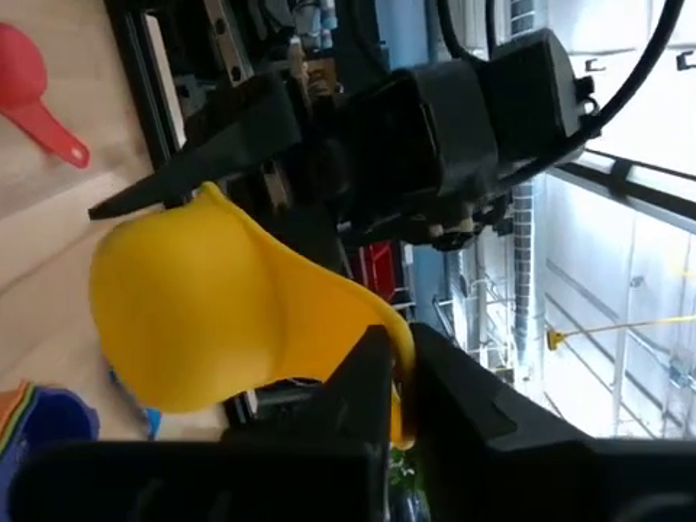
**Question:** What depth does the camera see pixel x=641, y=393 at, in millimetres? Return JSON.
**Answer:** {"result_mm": 3421}

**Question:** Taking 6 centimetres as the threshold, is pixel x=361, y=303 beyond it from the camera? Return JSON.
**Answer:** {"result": true}

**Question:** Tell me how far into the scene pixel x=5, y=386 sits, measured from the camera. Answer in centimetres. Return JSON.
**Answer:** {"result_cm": 30.9}

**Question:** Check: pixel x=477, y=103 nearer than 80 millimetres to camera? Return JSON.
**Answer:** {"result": false}

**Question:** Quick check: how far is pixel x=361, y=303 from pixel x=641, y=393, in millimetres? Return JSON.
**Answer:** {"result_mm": 4069}

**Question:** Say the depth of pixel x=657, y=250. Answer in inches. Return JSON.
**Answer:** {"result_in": 118.6}

